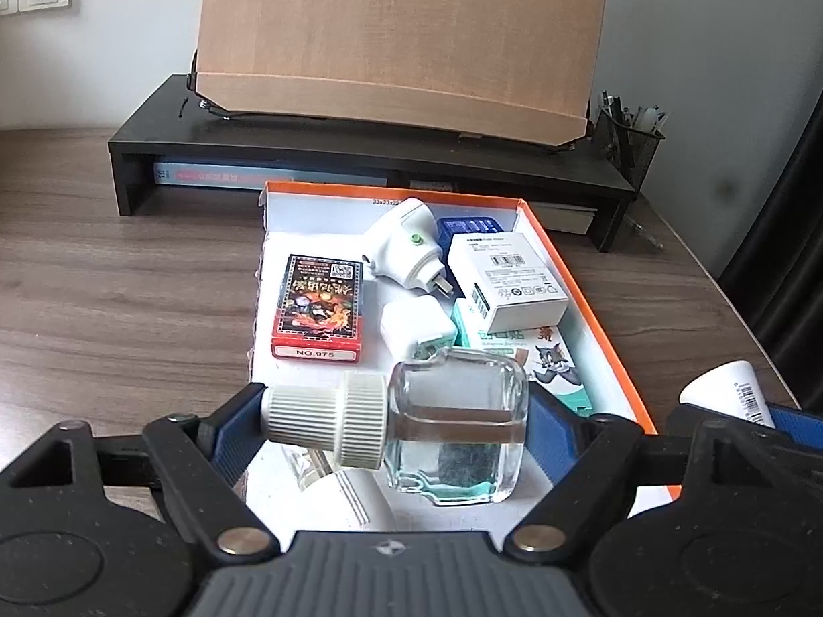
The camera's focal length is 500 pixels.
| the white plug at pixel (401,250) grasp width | 0.054 meters |
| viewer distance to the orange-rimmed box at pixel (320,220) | 0.421 meters |
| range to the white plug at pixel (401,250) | 0.366 meters |
